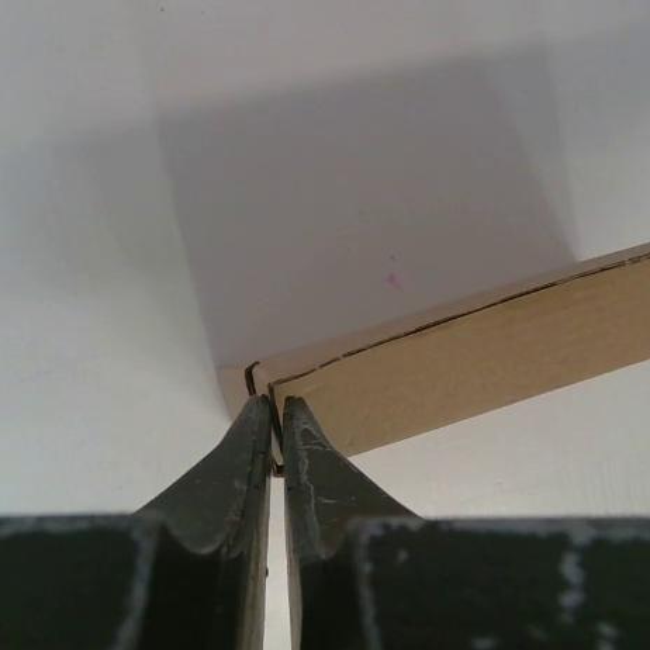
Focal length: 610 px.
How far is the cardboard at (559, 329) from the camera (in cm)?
18.3
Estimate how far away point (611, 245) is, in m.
0.329
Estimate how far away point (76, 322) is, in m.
0.281
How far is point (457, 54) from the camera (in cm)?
31.4
